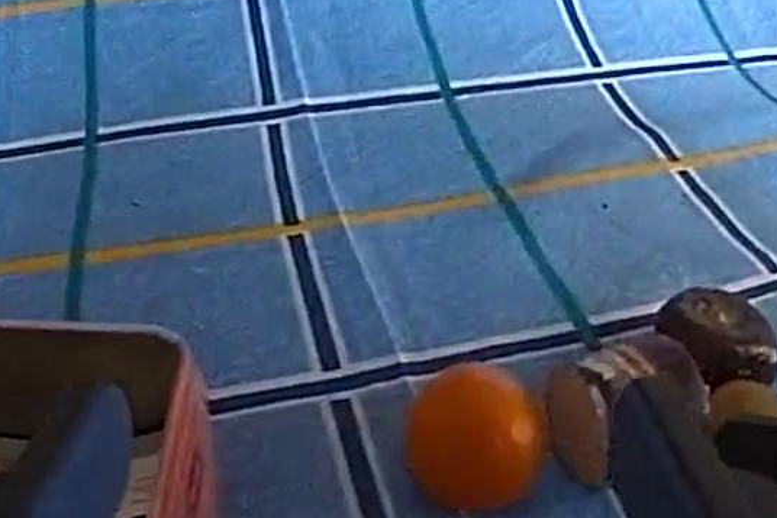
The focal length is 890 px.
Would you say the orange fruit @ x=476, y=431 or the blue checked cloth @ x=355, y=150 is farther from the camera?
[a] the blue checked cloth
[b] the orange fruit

a

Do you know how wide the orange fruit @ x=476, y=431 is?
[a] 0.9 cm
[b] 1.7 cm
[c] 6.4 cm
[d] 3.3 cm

d

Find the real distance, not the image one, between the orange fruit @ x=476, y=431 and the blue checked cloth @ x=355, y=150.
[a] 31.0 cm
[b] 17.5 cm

b

